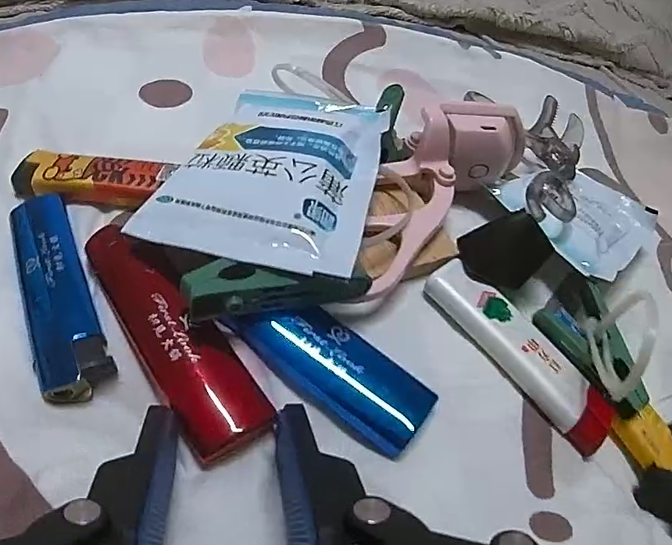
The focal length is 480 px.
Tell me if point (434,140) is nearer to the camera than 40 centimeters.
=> yes
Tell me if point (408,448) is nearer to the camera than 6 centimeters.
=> no
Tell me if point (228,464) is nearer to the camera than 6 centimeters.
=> no
